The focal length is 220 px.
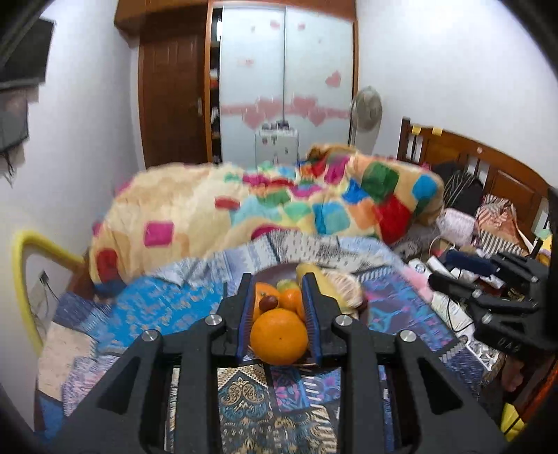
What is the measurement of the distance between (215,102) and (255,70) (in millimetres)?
494

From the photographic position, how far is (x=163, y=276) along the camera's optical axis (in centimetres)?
40.6

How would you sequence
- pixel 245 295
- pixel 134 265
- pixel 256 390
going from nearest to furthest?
pixel 245 295
pixel 256 390
pixel 134 265

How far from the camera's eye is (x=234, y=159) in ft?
6.596

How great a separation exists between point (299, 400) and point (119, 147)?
2518 millimetres

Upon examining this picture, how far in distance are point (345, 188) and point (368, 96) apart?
4.076ft

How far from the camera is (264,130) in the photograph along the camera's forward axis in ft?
5.545

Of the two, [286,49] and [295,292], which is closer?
[295,292]

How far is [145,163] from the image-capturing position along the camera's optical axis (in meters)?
2.279

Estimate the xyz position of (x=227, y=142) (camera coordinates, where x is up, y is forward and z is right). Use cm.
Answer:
(79.5, 192.1, -50.0)

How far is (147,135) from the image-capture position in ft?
6.930

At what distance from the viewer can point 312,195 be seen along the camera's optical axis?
2.374 ft

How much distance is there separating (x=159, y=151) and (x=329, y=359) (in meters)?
2.830

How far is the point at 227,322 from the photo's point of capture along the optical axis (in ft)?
0.257

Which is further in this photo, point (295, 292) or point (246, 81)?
point (246, 81)

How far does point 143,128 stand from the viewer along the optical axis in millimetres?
2052

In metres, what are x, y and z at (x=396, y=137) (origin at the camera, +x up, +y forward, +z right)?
(0.766, 1.555, 1.009)
